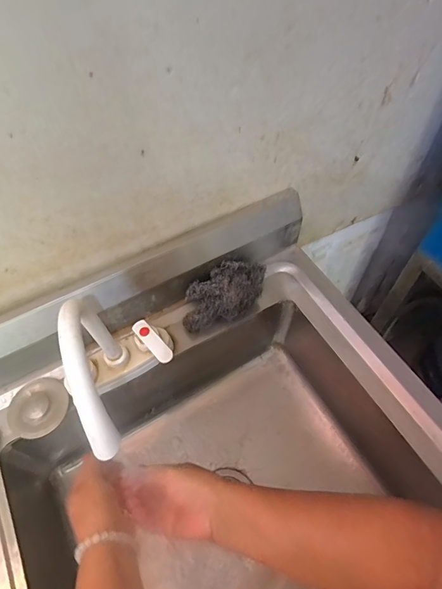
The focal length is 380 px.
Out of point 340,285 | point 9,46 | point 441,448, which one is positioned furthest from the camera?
point 340,285

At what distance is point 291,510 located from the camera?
0.367m

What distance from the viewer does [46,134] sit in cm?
38.1

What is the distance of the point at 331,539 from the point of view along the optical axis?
342 millimetres

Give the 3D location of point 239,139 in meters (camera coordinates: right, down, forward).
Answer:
(0.025, -0.208, 0.509)

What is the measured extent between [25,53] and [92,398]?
0.301 m

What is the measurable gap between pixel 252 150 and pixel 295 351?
1.292 ft

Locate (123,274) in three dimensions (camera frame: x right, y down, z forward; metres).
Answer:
(-0.144, -0.029, 0.556)

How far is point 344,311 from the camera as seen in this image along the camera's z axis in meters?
0.625

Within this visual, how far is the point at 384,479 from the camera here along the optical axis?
25.47 inches

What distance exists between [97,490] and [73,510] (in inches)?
1.17

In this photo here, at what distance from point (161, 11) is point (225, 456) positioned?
2.185 ft

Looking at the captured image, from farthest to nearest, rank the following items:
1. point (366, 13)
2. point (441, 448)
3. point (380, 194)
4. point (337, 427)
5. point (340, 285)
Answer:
point (340, 285) > point (380, 194) > point (337, 427) > point (441, 448) > point (366, 13)

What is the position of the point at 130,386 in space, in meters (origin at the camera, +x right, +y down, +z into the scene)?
(-0.177, 0.179, 0.736)

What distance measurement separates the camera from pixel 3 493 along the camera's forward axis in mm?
501

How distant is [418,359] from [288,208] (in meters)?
1.049

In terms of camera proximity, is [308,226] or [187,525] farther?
[308,226]

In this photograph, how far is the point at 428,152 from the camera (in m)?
0.742

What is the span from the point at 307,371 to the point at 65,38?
0.630m

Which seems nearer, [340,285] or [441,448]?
[441,448]

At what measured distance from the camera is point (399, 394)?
54.8 centimetres

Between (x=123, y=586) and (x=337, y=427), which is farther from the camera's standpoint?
(x=337, y=427)

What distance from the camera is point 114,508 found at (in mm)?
408
